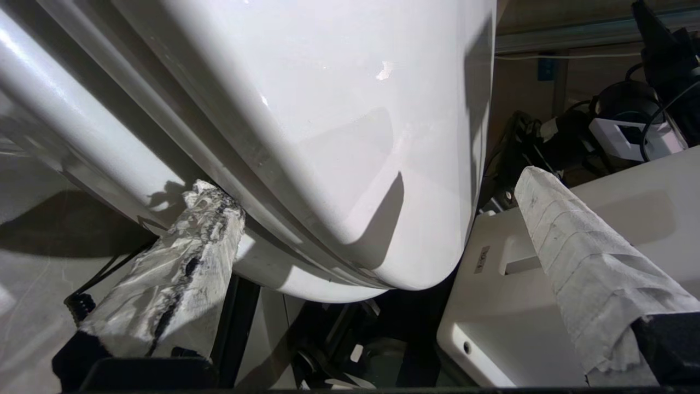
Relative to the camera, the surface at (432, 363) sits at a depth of 34.7 cm.
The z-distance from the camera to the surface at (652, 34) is 46.3 cm.
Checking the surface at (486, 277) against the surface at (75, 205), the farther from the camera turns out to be the surface at (75, 205).
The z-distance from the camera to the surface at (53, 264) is 42.9 cm.
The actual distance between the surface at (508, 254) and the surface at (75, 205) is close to 50.8 cm.
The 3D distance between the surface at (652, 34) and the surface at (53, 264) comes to 81.9 cm.
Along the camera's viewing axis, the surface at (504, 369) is 34.8 cm out.
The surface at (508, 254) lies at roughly 37.1 cm from the camera.
